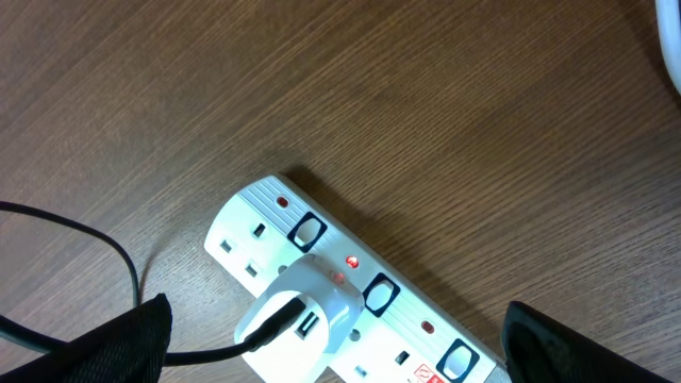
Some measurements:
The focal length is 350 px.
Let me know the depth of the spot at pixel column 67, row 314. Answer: About 28.4cm
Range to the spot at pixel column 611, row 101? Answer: About 17.8cm
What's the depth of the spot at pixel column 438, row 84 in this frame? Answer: About 20.0cm
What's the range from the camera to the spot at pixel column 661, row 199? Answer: About 17.5cm
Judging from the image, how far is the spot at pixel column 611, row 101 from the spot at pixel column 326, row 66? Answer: About 15.8cm
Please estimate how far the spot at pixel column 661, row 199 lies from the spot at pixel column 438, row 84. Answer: About 12.8cm
